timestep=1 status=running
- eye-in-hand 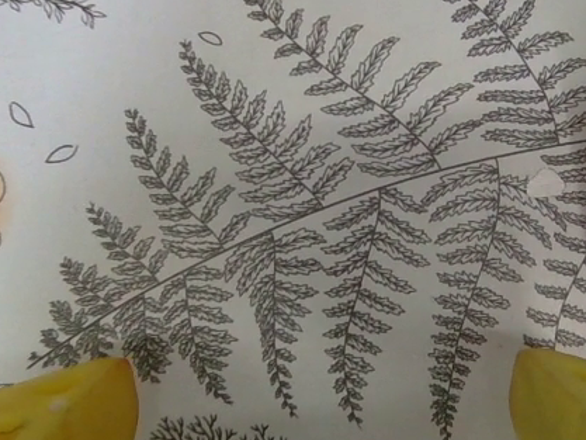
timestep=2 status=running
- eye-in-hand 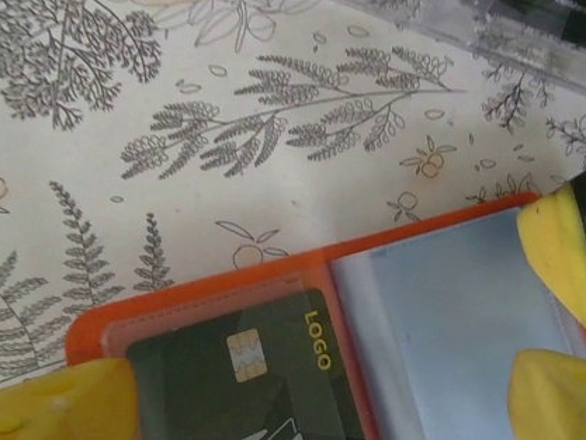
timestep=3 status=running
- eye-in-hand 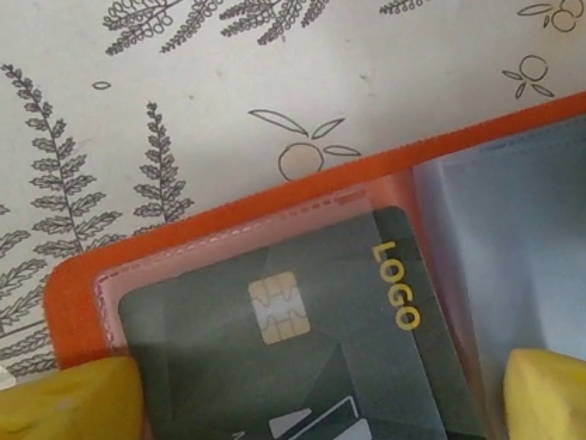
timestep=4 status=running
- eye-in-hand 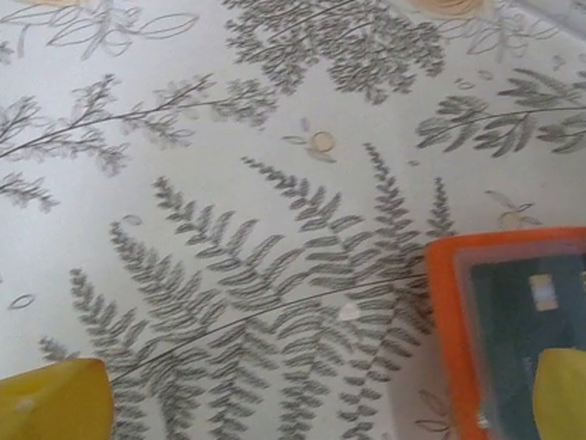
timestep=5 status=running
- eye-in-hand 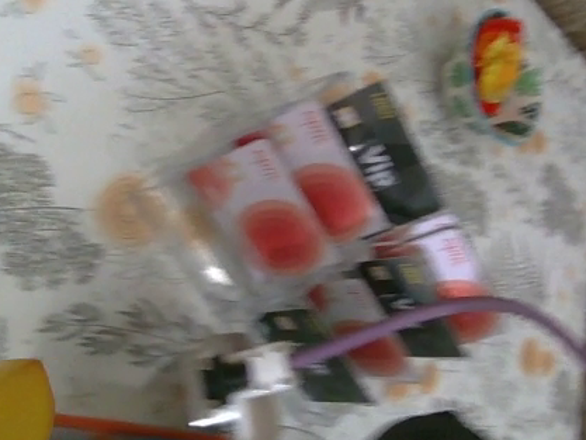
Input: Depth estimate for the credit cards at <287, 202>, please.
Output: roughly 304 millimeters
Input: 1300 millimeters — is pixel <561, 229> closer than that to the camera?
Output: yes
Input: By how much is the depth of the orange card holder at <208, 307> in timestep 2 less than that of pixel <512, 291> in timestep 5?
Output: 430 millimeters
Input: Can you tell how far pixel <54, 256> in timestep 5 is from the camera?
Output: roughly 290 millimeters
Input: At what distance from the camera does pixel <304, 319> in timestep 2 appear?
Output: roughly 145 millimeters
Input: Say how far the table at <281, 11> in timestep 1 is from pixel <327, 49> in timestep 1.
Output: roughly 13 millimeters
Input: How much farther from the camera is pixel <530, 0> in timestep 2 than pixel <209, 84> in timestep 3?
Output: 66 millimeters
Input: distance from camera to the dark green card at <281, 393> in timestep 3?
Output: roughly 94 millimeters
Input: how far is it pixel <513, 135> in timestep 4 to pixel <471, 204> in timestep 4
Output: roughly 34 millimeters
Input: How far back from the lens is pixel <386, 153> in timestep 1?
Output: roughly 110 millimeters
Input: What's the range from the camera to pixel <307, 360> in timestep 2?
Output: roughly 141 millimeters
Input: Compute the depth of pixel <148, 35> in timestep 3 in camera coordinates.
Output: roughly 106 millimeters
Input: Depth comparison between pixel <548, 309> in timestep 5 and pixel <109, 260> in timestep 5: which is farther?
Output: pixel <548, 309> in timestep 5
